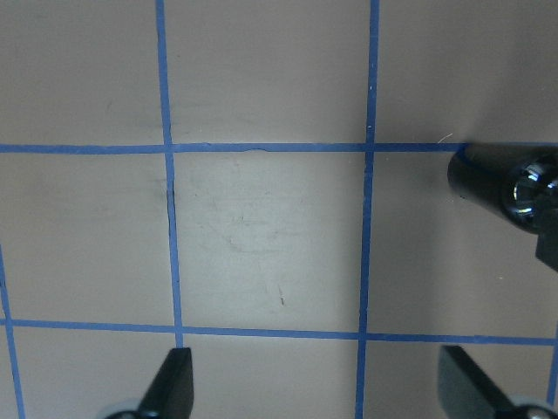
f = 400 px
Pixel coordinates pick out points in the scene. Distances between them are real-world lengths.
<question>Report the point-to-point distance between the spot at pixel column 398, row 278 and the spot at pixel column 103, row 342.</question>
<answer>Best guess: 16.0 inches.</answer>
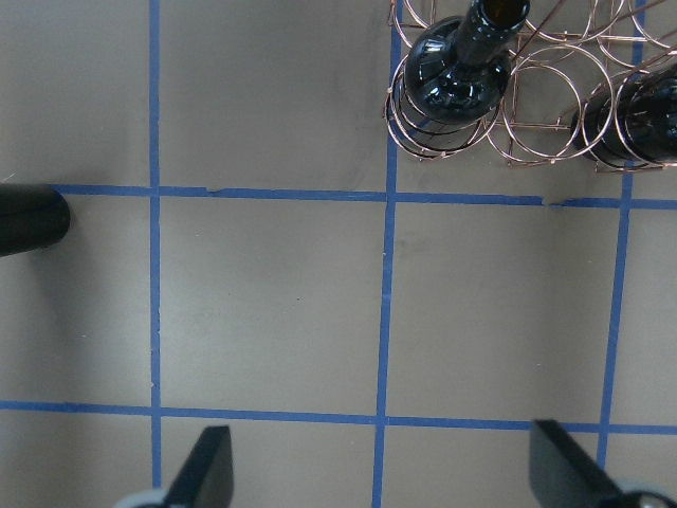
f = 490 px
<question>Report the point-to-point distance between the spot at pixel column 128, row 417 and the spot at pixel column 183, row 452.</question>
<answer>Best guess: 2.8 inches.</answer>
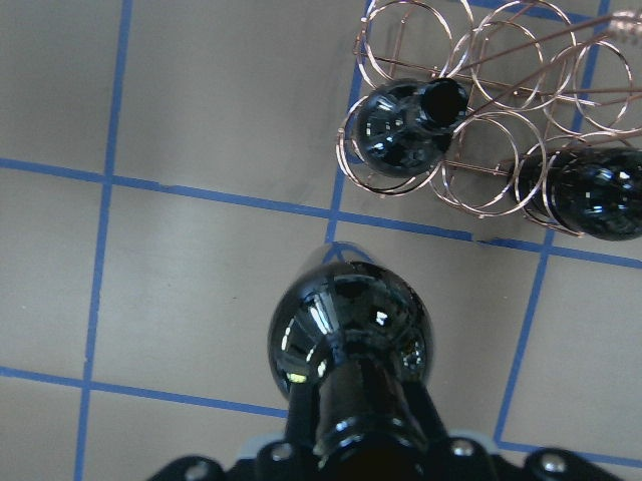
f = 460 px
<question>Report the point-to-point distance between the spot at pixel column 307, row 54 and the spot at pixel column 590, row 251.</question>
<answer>Best guess: 14.8 inches.</answer>
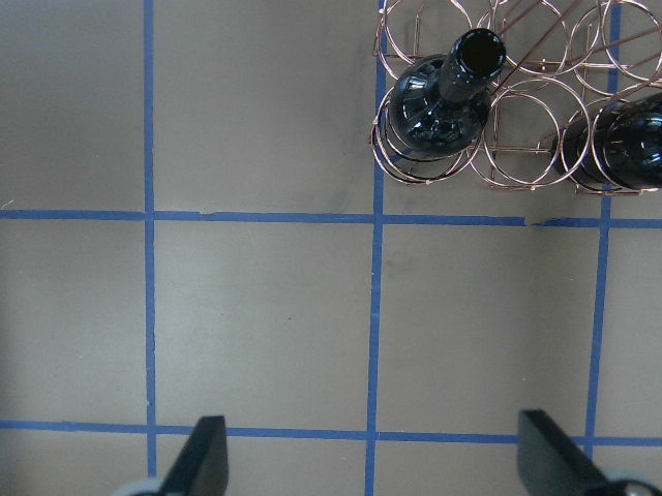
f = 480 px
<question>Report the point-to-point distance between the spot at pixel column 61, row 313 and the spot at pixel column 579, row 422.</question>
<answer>Best guess: 23.0 inches.</answer>
